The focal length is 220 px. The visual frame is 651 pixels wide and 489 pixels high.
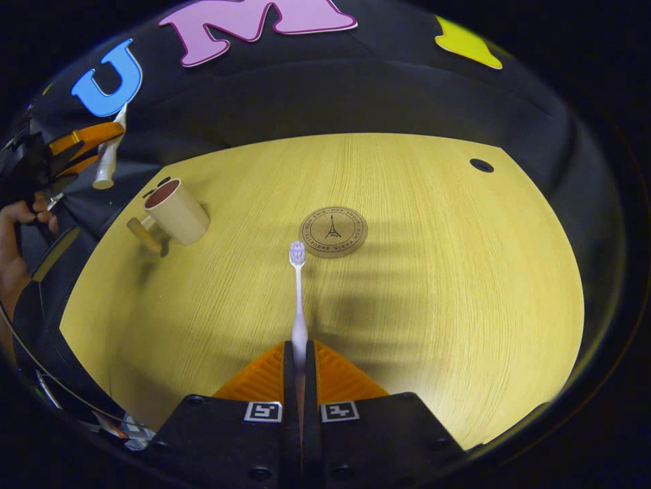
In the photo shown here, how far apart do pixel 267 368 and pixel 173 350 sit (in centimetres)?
19.5

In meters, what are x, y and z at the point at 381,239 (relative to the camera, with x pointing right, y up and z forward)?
(0.069, 0.007, 0.262)

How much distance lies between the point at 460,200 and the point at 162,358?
494 millimetres

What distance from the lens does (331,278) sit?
239 millimetres

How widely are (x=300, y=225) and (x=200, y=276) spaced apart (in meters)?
0.163

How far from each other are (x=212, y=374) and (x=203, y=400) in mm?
164

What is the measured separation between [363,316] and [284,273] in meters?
0.106

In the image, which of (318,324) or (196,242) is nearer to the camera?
(318,324)

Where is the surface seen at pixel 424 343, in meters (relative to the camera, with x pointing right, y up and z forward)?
(0.101, -0.107, 0.177)

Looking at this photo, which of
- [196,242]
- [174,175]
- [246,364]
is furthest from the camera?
[174,175]

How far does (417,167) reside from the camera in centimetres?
34.8

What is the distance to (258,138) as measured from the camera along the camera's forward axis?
492mm

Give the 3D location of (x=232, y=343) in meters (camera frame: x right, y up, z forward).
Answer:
(-0.098, -0.123, 0.199)

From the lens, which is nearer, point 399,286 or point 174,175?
point 399,286

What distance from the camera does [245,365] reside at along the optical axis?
183mm

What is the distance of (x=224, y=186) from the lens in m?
0.400

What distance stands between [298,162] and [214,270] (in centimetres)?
28.4

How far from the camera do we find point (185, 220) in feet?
0.905

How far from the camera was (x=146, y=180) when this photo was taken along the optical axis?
1.901 ft

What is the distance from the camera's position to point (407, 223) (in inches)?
10.69

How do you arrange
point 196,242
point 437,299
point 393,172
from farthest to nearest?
point 393,172, point 196,242, point 437,299

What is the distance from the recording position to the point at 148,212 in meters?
0.238

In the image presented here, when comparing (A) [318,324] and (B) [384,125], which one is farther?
(B) [384,125]
